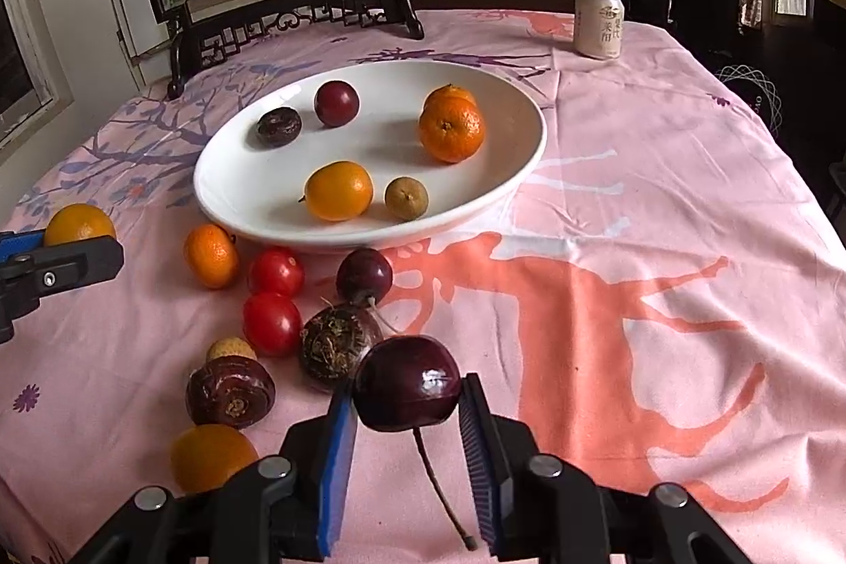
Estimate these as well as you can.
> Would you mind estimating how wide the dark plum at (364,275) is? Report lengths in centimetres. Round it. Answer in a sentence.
A grasp on the dark plum at (364,275) requires a jaw opening of about 3 centimetres.
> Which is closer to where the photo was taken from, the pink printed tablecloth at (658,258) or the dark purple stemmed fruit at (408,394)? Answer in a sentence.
Measured from the camera, the closer of the pink printed tablecloth at (658,258) and the dark purple stemmed fruit at (408,394) is the dark purple stemmed fruit.
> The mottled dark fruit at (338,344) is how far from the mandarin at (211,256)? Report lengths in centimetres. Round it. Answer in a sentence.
The estimated distance from the mottled dark fruit at (338,344) to the mandarin at (211,256) is 10 centimetres.
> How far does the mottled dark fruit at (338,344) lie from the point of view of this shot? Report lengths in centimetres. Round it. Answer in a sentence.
Measured from the camera, the mottled dark fruit at (338,344) is 18 centimetres away.
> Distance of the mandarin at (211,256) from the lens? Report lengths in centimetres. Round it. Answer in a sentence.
The camera is separated from the mandarin at (211,256) by 22 centimetres.
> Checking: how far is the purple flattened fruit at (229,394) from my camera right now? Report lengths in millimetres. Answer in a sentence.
The purple flattened fruit at (229,394) lies at roughly 156 millimetres from the camera.
